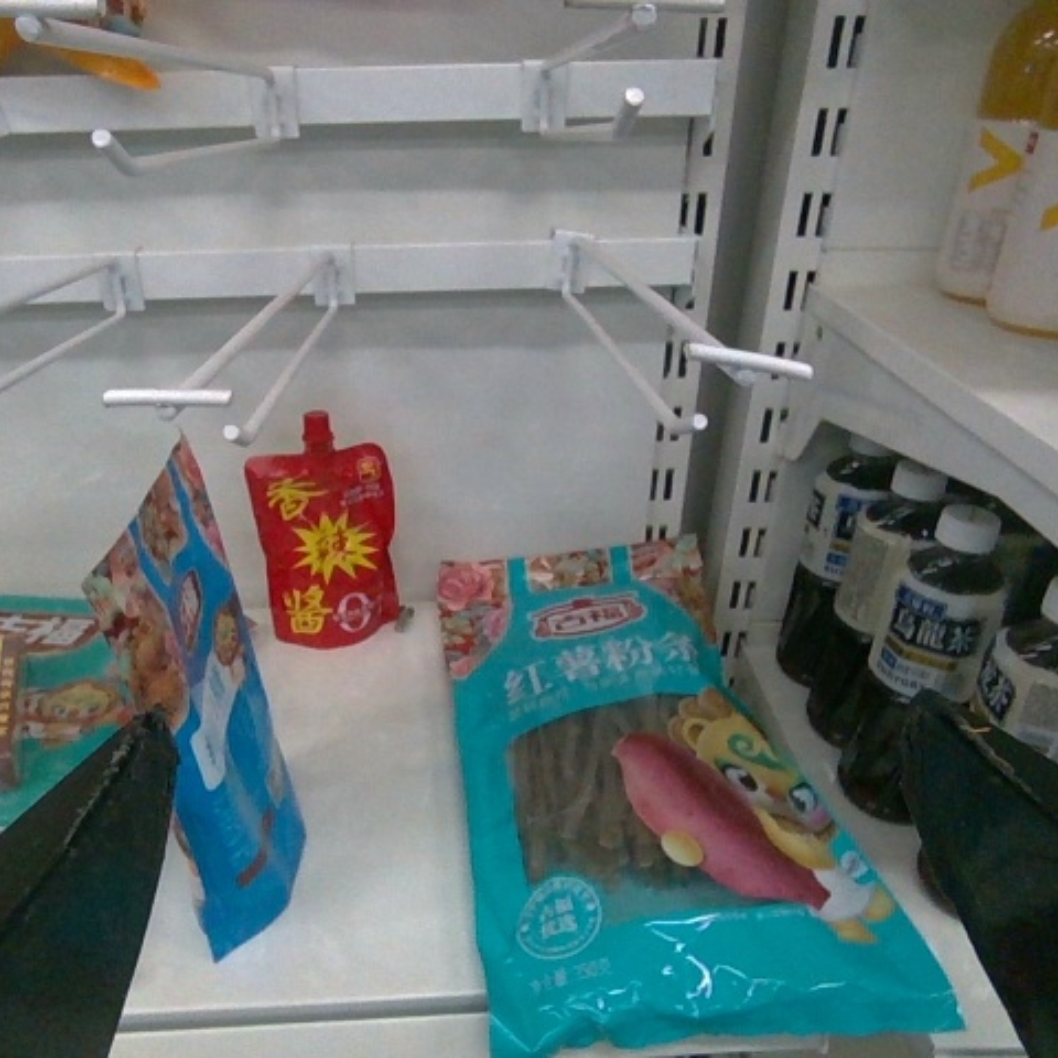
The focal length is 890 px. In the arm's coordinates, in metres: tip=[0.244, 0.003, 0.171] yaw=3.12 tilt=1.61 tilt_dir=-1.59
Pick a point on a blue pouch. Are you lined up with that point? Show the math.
Blue pouch: pixel (219, 708)
Spot straight below the gripper: below the image
Error right in the image: about -0.118 m
Error up in the image: about 0.250 m
Image right, in the arm's axes = (cos(yaw), sin(yaw)) = (cos(3.12), sin(3.12)) = (-1.000, 0.022)
Image up, in the arm's axes = (-sin(yaw), cos(yaw)) = (-0.022, -1.000)
Move = error right * image right + error up * image up = -0.118 * (-1.000, 0.022) + 0.250 * (-0.022, -1.000) = (0.112, -0.253) m
Goal = tip + move = (0.244, 0.003) + (0.112, -0.253) = (0.356, -0.250) m
Length of the move = sqrt(0.112^2 + (-0.253)^2) = 0.277 m
Lined up (within 0.02 m)? 0.277 >= 0.02, so no
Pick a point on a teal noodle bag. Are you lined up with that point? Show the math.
Teal noodle bag: pixel (675, 816)
Spot straight below the gripper: below the image
Error right in the image: about 0.102 m
Error up in the image: about 0.246 m
Image right, in the arm's axes = (cos(yaw), sin(yaw)) = (cos(3.12), sin(3.12)) = (-1.000, 0.022)
Image up, in the arm's axes = (-sin(yaw), cos(yaw)) = (-0.022, -1.000)
Move = error right * image right + error up * image up = 0.102 * (-1.000, 0.022) + 0.246 * (-0.022, -1.000) = (-0.107, -0.244) m
Goal = tip + move = (0.244, 0.003) + (-0.107, -0.244) = (0.137, -0.241) m
Length of the move = sqrt((-0.107)^2 + (-0.244)^2) = 0.266 m
Lined up (within 0.02 m)? 0.266 >= 0.02, so no
